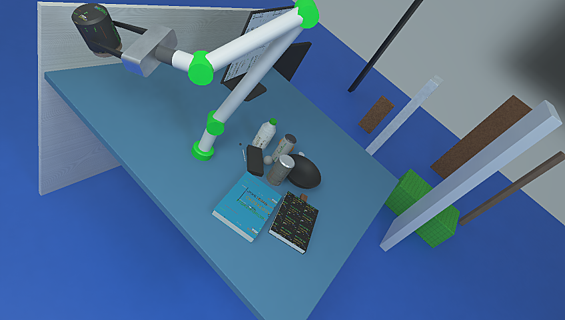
**how far away is the bottle at x=265, y=134 from the camera in this shot
[m]**
It's about 1.30 metres away.

**Check which of point x=53, y=249 and point x=250, y=15 is farther from the camera.**
point x=53, y=249

**Work out how far point x=314, y=167 is from the camera's viewpoint. [m]**
1.39 metres from the camera.

**Is the camera more than 0.78 metres away from the can at x=284, y=147? Return a boolean.**
True

**What's the depth of the book at x=294, y=223 in this frame, in m?**
The depth is 1.15 metres.

**In terms of distance to the camera, which is greater: point x=227, y=87 or point x=262, y=143?**
Point x=227, y=87 is deeper.

